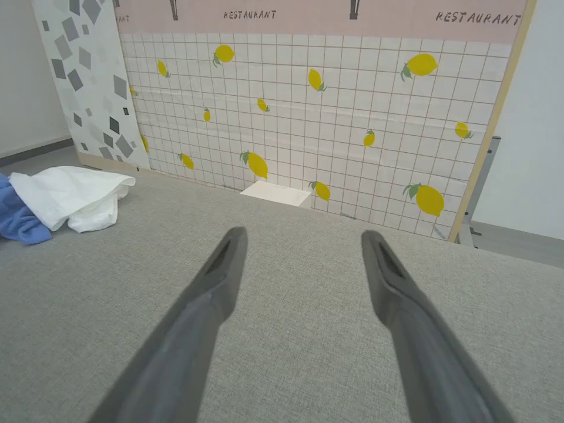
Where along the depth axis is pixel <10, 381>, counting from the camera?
About 0.224 m
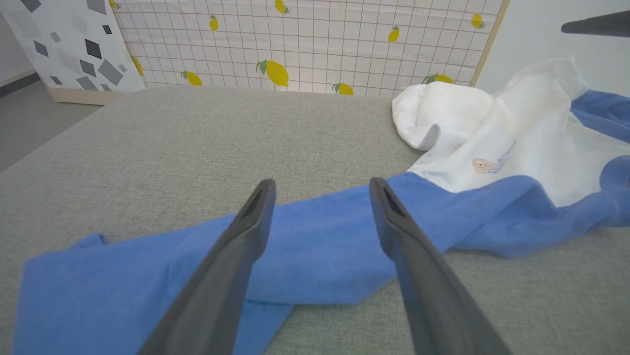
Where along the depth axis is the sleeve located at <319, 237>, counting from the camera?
About 0.166 m
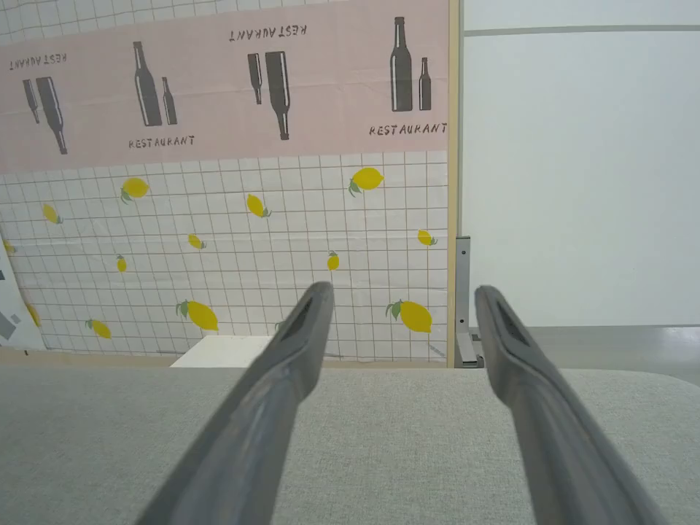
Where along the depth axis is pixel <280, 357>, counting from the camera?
About 0.083 m
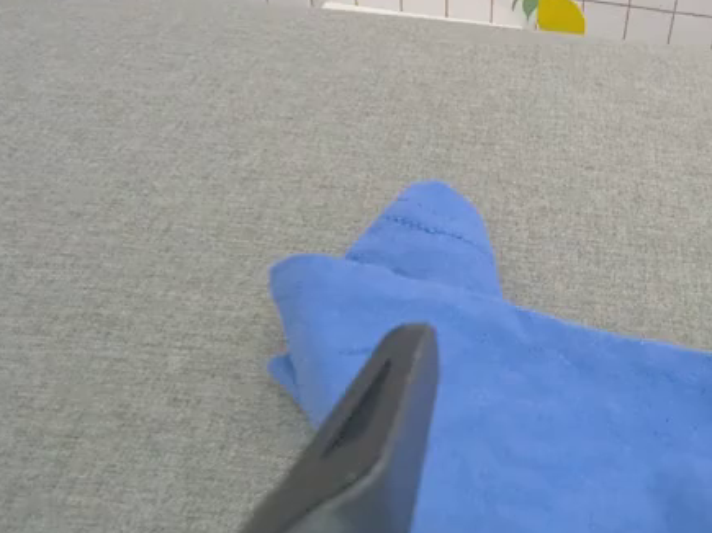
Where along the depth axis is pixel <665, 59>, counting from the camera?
About 0.350 m
